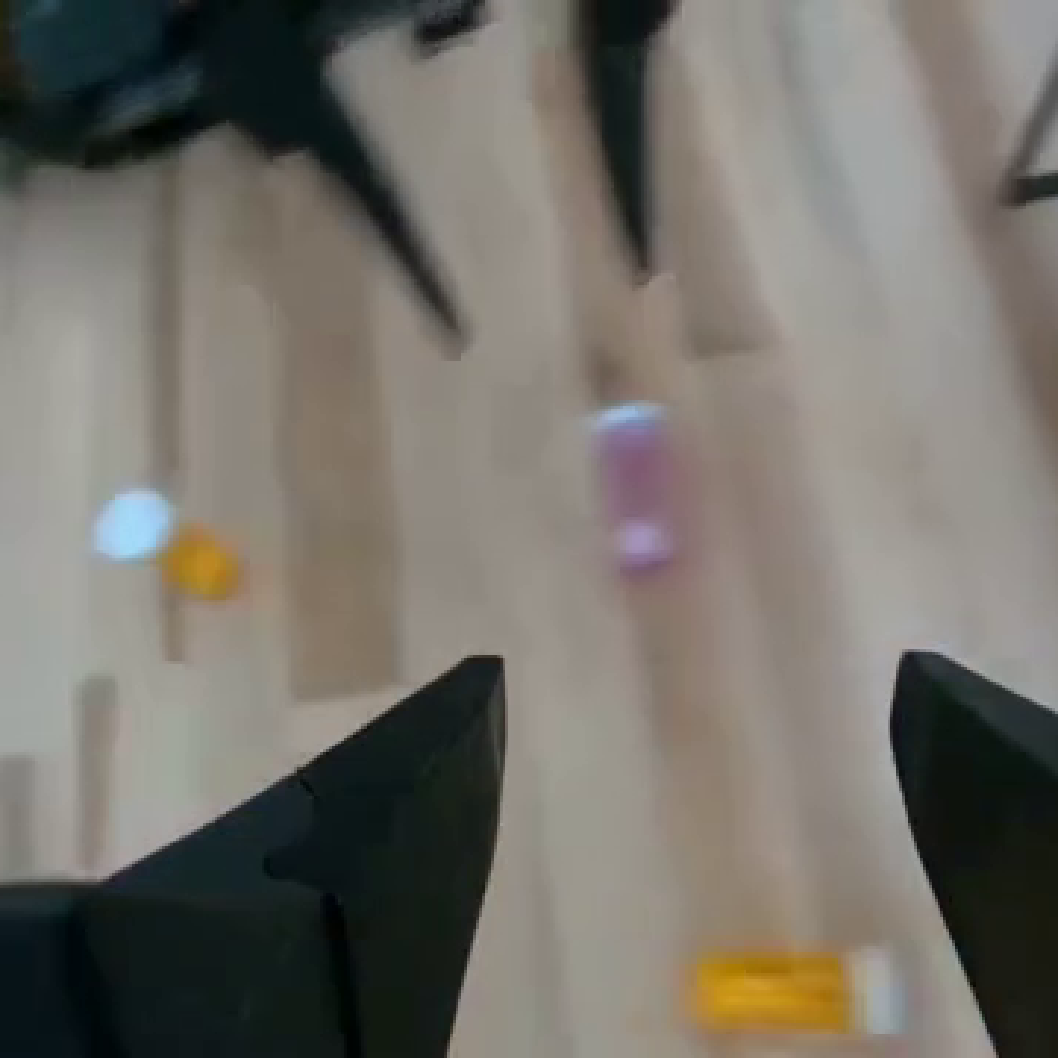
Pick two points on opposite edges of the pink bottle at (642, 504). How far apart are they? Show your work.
Actual span: about 6.6 cm
Opposite edges: (624, 402), (654, 570)
Span in pixels = sqrt((654 - 624)^2 + (570 - 402)^2) = 171 px
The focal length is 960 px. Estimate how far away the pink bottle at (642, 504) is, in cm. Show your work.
Depth = focal length * actual span / span in pixels = 960 * 6.6 / 171 = 37.1 cm
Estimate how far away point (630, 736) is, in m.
0.35
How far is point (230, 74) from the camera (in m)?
0.21
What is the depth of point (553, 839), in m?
0.34
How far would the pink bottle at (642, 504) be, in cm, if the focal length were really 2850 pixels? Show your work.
Depth = focal length * actual span / span in pixels = 2850 * 6.6 / 171 = 110.0 cm
